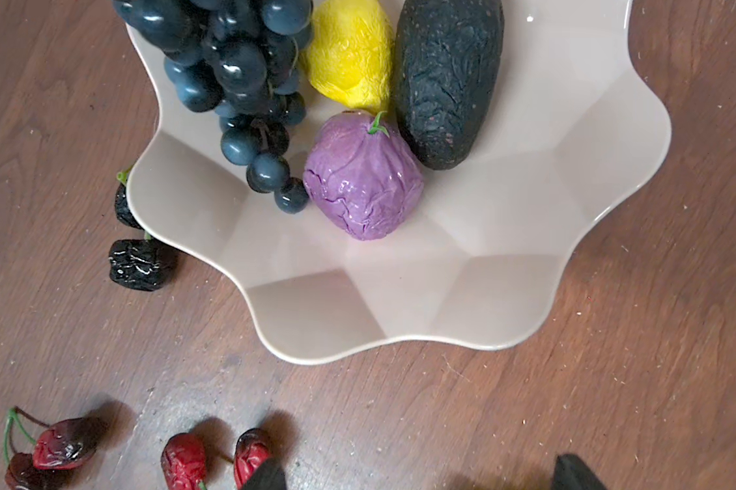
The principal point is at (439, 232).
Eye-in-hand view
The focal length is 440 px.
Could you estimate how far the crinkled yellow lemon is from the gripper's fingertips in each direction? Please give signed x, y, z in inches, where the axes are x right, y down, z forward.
(-1.3, -5.3, 4.7)
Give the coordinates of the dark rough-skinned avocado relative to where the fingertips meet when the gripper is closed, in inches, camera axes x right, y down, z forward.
(0.6, -5.4, 4.3)
